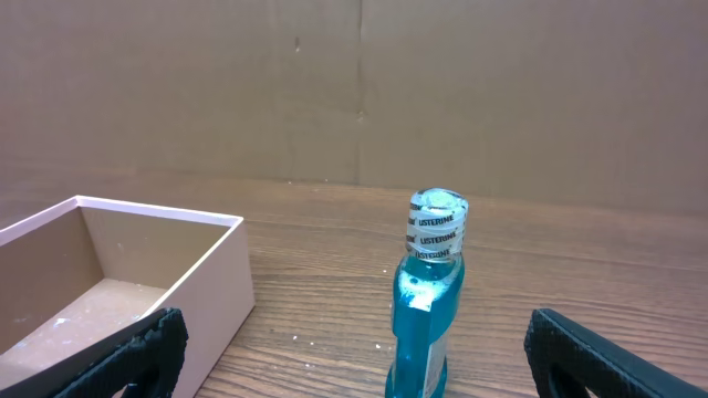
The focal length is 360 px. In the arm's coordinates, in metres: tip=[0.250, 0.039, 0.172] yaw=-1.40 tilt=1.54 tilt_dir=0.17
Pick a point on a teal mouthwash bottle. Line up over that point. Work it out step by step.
Teal mouthwash bottle: pixel (431, 266)
Going straight down, the gripper lands: below the picture
Error right in the picture: about 0.044 m
Error up in the picture: about 0.088 m
Picture right, in the arm's axes = (cos(yaw), sin(yaw)) = (cos(-1.40), sin(-1.40)) = (0.170, -0.985)
Picture up, in the arm's axes = (-sin(yaw), cos(yaw)) = (0.985, 0.170)
Move = error right * picture right + error up * picture up = 0.044 * (0.170, -0.985) + 0.088 * (0.985, 0.170) = (0.094, -0.028) m
Goal = tip + move = (0.250, 0.039) + (0.094, -0.028) = (0.344, 0.011) m
Length of the move = sqrt(0.094^2 + (-0.028)^2) = 0.098 m
Already lined up (within 0.02 m)? 0.098 >= 0.02, so no
